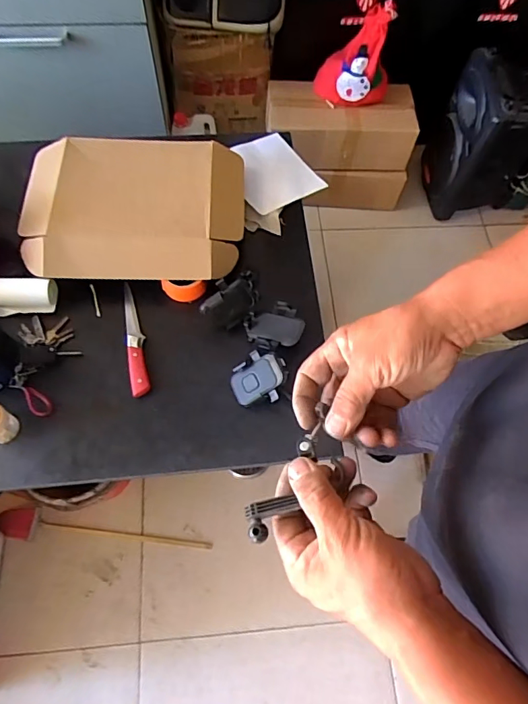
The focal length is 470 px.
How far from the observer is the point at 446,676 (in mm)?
287

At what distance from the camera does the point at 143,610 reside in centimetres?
113.4

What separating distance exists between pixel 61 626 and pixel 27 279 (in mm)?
832

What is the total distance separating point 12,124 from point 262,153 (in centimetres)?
77.6

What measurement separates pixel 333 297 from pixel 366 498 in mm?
1244

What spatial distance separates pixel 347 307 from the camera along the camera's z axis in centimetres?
158.3

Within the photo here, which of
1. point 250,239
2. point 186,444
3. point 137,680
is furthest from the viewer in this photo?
point 137,680

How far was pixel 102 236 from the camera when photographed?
34.58 inches

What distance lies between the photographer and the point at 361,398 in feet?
1.217

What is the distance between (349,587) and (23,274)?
836mm

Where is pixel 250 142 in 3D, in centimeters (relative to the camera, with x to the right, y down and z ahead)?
(-3.2, -48.7, 108.1)

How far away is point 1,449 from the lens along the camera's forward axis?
2.598 feet

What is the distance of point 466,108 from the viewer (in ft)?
4.713

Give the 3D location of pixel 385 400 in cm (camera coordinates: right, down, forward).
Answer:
(10.9, 4.4, 41.6)

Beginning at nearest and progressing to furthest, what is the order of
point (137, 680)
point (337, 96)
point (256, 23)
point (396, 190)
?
point (137, 680)
point (256, 23)
point (337, 96)
point (396, 190)

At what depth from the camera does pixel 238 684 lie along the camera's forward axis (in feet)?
3.541

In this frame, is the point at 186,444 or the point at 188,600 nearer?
the point at 186,444

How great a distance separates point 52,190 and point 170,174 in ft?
0.746

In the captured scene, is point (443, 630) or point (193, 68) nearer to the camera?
point (443, 630)

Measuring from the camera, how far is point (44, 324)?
885 mm

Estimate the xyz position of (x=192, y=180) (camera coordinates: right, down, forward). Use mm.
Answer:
(-144, -348, 944)

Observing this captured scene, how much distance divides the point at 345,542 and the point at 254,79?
1.441 meters
